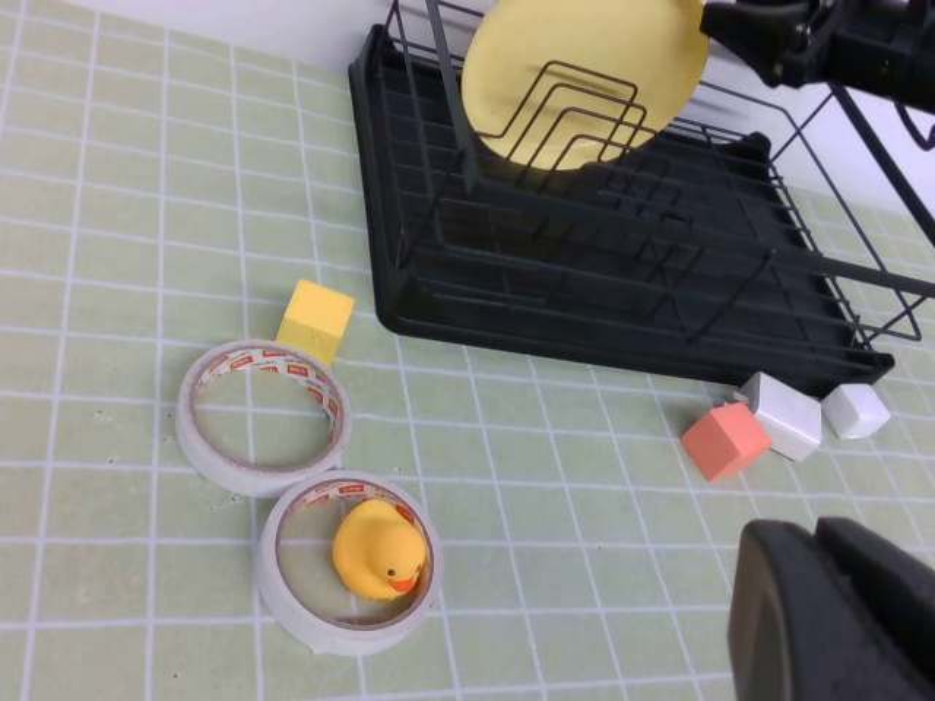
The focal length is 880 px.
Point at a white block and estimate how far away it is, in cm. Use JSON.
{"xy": [855, 412], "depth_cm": 66.1}
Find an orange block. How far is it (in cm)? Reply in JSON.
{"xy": [728, 438], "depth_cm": 57.5}
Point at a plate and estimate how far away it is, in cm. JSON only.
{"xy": [570, 50], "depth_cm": 68.8}
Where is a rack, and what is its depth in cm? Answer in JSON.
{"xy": [669, 259], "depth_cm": 72.7}
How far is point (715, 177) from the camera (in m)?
0.879
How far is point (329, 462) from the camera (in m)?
0.472
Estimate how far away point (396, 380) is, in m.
0.547
